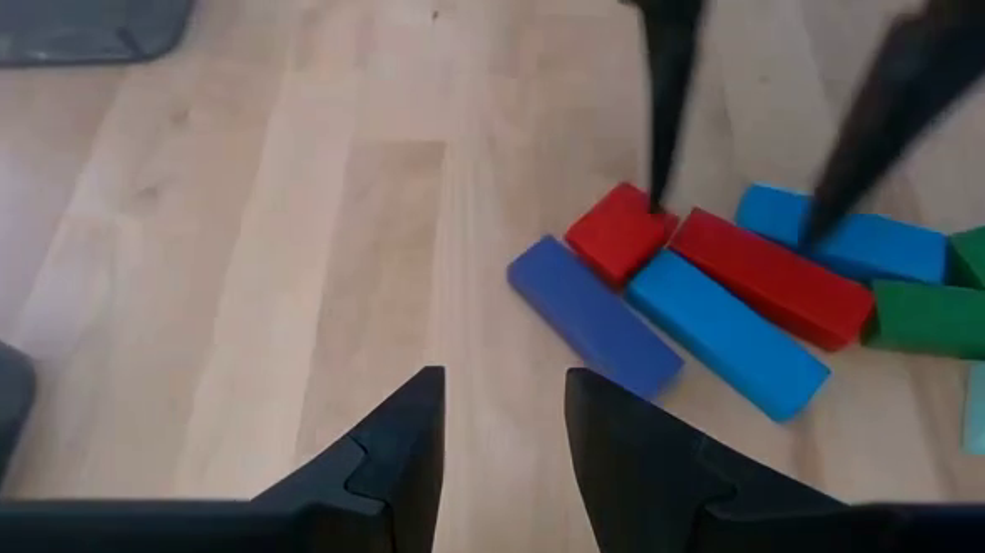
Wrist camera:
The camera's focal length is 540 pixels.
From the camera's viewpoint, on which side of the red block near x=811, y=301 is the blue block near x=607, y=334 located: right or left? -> Left.
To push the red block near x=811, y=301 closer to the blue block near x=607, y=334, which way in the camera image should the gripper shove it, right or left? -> Left.
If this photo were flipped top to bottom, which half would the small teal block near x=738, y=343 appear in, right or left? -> Right.
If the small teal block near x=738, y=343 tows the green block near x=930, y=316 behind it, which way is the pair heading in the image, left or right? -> Left.
